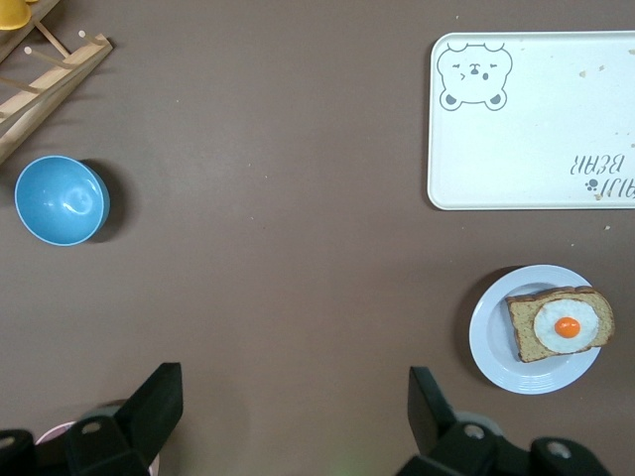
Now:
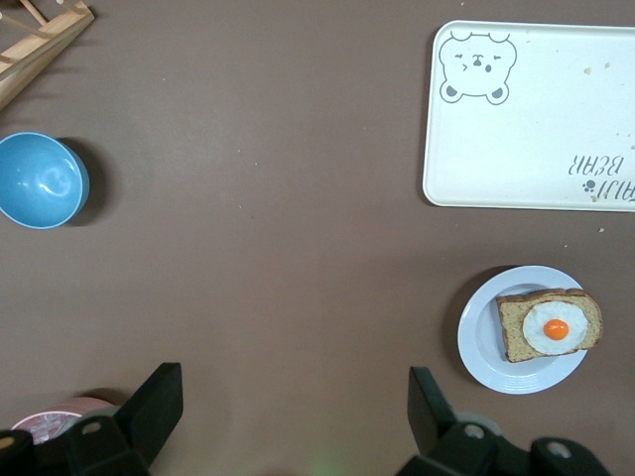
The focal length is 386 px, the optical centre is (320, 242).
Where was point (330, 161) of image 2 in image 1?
[337, 171]
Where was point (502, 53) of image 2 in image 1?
[498, 61]
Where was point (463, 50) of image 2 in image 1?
[460, 60]
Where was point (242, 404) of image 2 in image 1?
[259, 411]
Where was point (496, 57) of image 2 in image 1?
[492, 65]
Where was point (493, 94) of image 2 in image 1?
[492, 101]
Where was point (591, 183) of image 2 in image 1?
[594, 182]
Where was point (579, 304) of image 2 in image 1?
[589, 302]
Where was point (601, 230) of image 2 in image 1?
[607, 228]
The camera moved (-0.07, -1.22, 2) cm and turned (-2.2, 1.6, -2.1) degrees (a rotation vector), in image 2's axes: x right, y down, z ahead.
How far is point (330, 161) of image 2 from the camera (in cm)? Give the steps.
Match in image 1: (337, 171)
Lens distortion: small
With the camera's turn undone = (337, 171) rotated by (2.2, -1.6, 2.1) degrees = (329, 156)
Shift in y = 156 - 161 = -5 px, too small to triangulate
Depth: about 59.1 cm
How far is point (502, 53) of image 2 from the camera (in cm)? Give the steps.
Match in image 1: (498, 61)
Lens distortion: small
With the camera's turn undone = (498, 61) rotated by (2.2, -1.6, 2.1) degrees = (495, 52)
Shift in x = 495 - 502 = -7 px, too small to triangulate
Depth: about 56.4 cm
